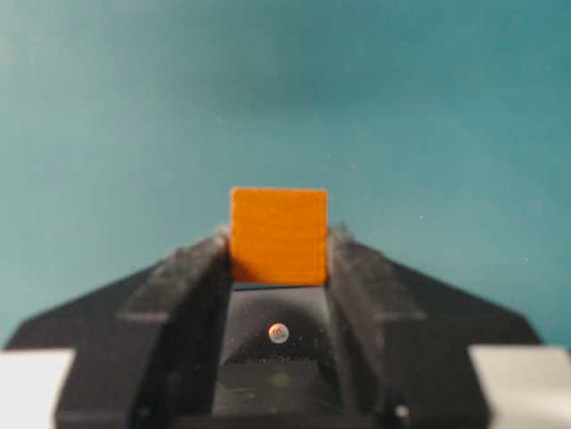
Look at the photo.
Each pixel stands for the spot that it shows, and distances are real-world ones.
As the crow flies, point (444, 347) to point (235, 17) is 273mm.
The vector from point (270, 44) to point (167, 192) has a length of 99mm.
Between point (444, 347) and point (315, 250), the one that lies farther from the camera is point (315, 250).
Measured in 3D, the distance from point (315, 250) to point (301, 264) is 5mm.
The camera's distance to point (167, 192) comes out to 316mm.
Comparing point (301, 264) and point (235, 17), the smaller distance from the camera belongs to point (301, 264).
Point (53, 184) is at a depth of 314mm.
